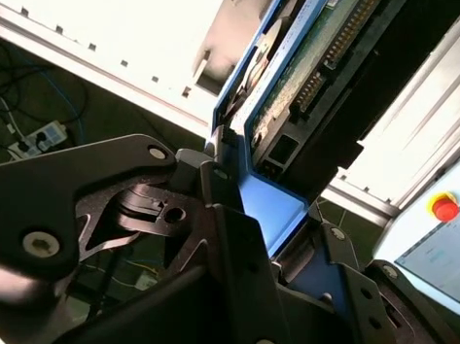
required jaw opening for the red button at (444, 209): 3 cm
